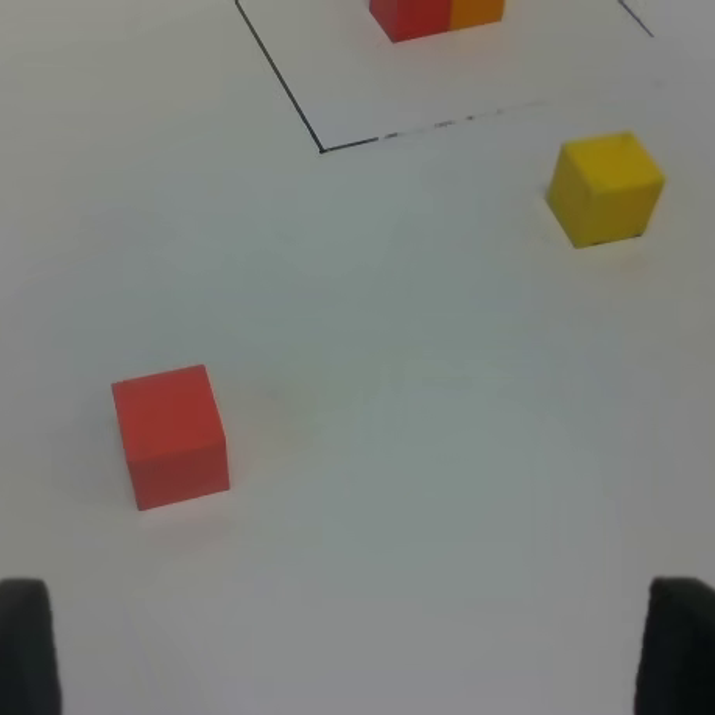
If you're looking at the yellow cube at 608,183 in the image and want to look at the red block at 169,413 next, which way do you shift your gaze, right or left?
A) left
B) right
A

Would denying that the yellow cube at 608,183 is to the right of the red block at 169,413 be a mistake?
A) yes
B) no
A

